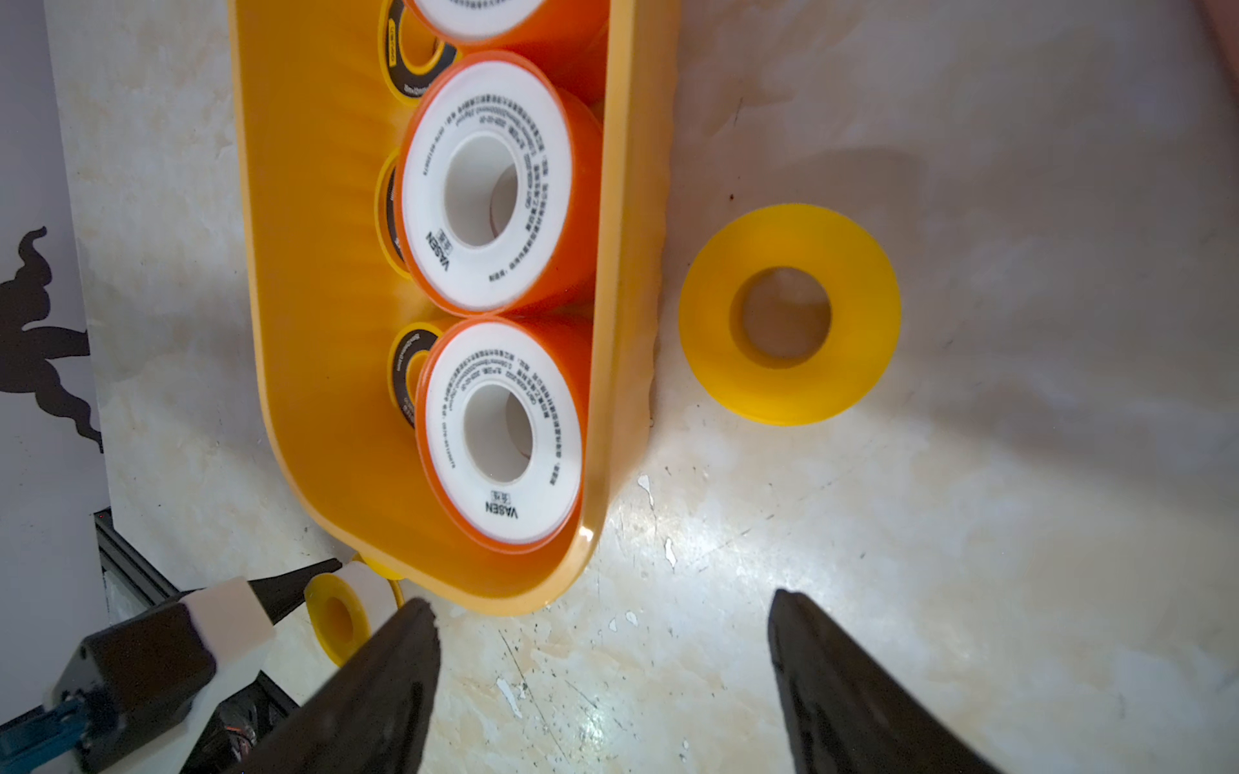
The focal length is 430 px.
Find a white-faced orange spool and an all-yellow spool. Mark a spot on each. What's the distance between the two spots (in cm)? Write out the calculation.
White-faced orange spool: at (505, 375), depth: about 13.9 cm
All-yellow spool: at (772, 391), depth: about 12.8 cm
Difference across the image: about 8.1 cm
Depth difference = 13.9 - 12.8 = 1.1 cm
Distance = sqrt(difference across the image^2 + depth difference^2) = sqrt(8.1^2 + 1.1^2) = 8.2 cm
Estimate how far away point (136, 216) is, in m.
0.383
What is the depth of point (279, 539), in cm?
33.4
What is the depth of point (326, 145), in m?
0.191
